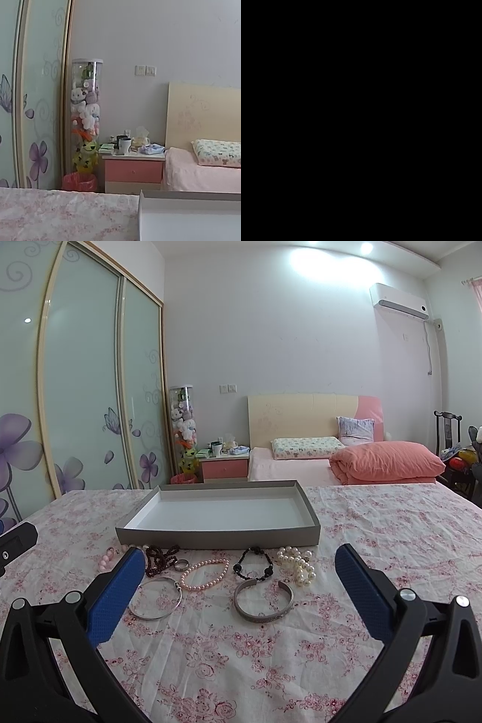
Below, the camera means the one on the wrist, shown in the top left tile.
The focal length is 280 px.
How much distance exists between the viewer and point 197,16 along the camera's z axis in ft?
7.561

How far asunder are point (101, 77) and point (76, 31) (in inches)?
19.05

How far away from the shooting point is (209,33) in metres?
2.305

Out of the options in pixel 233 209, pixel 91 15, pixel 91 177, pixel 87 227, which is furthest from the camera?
pixel 91 15

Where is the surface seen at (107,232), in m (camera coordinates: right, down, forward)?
(-0.023, 0.166, 0.406)

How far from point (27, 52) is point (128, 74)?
3.171ft

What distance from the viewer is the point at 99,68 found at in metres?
2.303

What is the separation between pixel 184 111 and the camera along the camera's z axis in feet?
7.597

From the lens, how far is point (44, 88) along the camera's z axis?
2.027 metres

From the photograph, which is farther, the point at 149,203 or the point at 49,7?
the point at 49,7

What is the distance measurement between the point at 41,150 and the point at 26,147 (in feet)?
0.887

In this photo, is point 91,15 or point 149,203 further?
point 91,15

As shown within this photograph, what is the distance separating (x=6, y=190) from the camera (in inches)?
22.97

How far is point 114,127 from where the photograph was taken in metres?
2.459

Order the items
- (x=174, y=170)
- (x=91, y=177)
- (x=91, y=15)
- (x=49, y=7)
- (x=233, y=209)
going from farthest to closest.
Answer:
(x=91, y=15) > (x=91, y=177) > (x=49, y=7) > (x=174, y=170) > (x=233, y=209)

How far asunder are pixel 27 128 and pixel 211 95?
57.56 inches

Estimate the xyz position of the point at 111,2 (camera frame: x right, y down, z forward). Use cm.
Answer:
(-11.8, -105.0, 237.1)

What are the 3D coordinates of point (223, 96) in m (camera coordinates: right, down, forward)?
(0.849, -0.222, 2.279)

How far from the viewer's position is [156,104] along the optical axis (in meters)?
2.406

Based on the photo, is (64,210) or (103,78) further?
(103,78)

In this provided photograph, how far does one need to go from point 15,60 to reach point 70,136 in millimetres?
1073

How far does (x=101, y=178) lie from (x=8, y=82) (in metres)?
1.112

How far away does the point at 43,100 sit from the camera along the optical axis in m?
2.013
